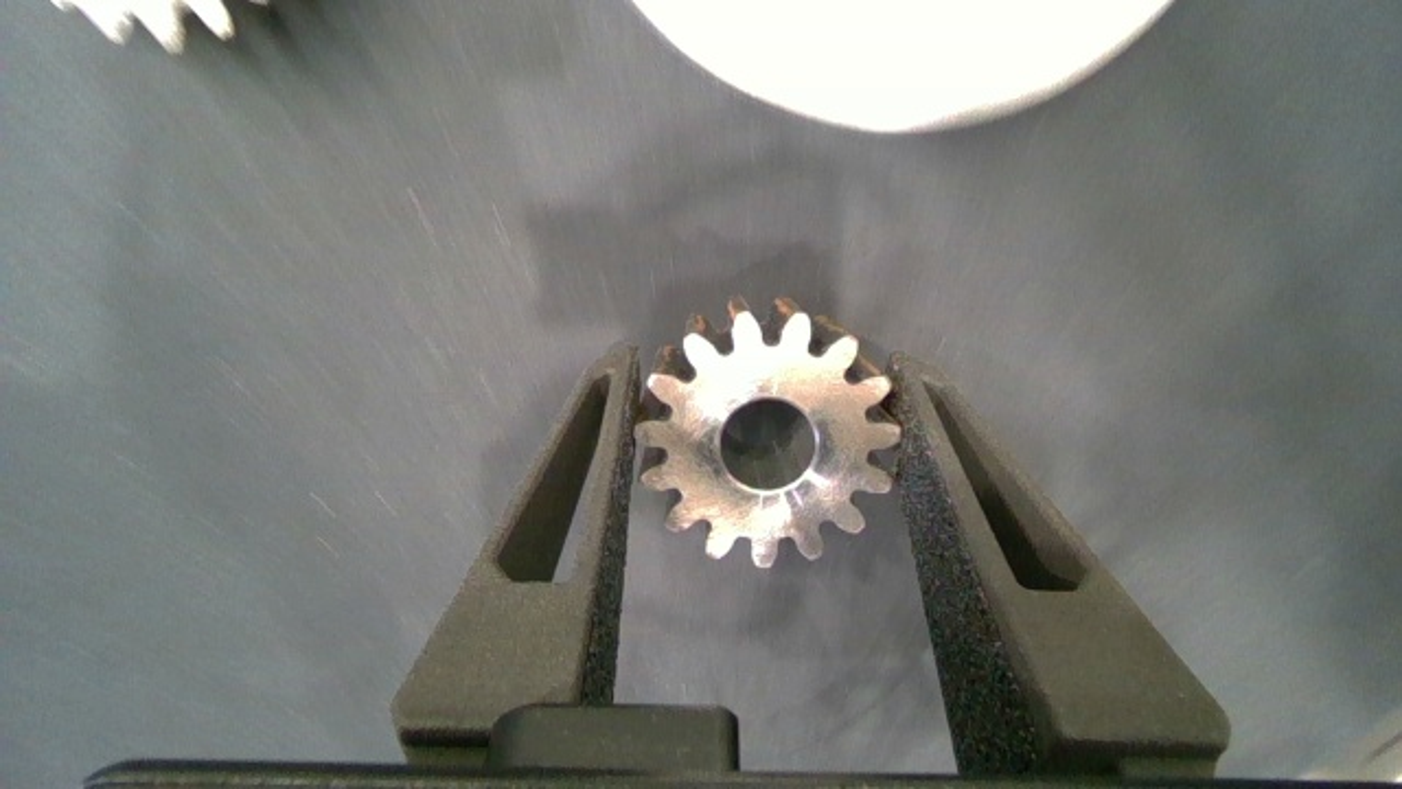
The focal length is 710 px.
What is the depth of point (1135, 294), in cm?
15.1
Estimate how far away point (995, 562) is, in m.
0.08
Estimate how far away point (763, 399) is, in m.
0.13
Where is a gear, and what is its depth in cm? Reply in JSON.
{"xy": [796, 463], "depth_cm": 12.6}
